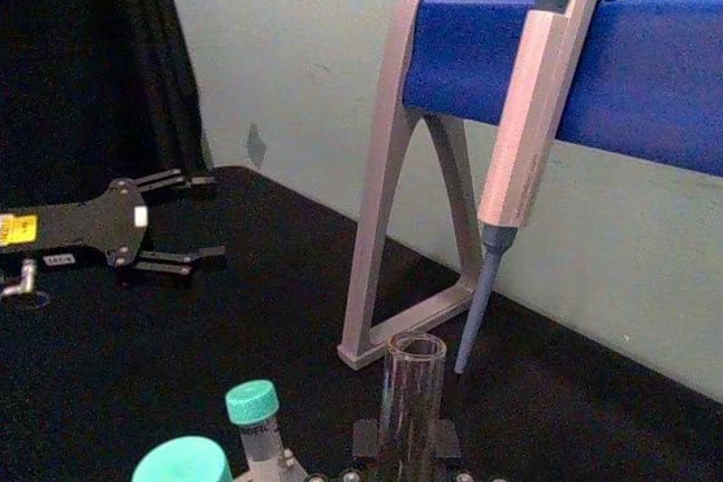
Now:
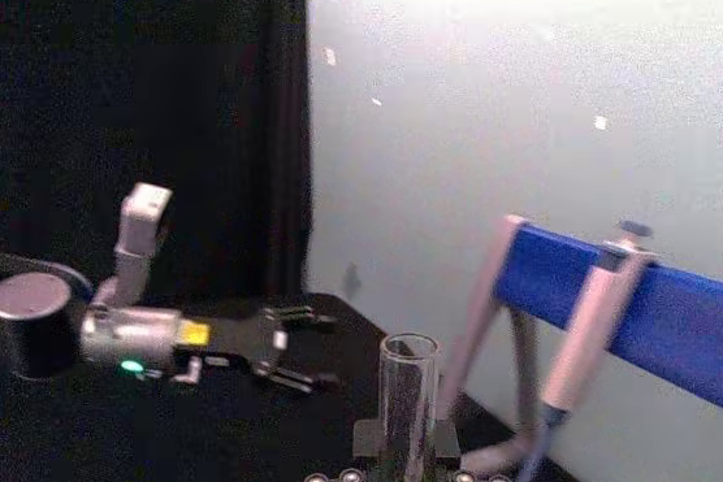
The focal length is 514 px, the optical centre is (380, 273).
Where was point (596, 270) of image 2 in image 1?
[533, 16]
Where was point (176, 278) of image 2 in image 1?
[47, 179]
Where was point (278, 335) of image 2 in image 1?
[138, 211]
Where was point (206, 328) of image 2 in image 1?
[33, 219]
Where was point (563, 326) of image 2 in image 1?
[495, 119]
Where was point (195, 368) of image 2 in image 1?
[30, 274]
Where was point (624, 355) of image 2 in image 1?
[575, 136]
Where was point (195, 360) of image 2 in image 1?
[29, 264]
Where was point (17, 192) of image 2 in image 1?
out of view
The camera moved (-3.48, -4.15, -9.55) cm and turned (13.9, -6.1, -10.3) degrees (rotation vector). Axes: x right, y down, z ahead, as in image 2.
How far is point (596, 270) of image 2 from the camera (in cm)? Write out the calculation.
Match in image 1: (533, 16)
Lens distortion: small
Without the rotation = (533, 16) rotated by (-13.9, 6.1, 10.3) degrees = (611, 184)
Shift in y = 184 - 270 = -86 px
Pixels from centre = 184 - 273 = -89 px
Depth = (focal length · move down - pixels from centre · move ahead) / shift = (514 · (-4.15) - (-89) · (-9.55)) / (-86) = (-2133.1 - 849.95) / (-86) = -2983.05 / (-86) = 34.7 cm
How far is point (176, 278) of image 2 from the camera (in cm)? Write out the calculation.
Match in image 1: (47, 179)
Lens distortion: small
Without the rotation = (47, 179) rotated by (-13.9, 6.1, 10.3) degrees = (136, 257)
Shift in x = 136 - 176 = -40 px
Pixels from centre = 136 - 380 = -244 px
Depth = (focal length · move right - pixels from centre · move ahead) / shift = (514 · (-3.48) - (-244) · (-9.55)) / (-40) = (-1788.72 - 2330.2) / (-40) = -4118.92 / (-40) = 103.0 cm
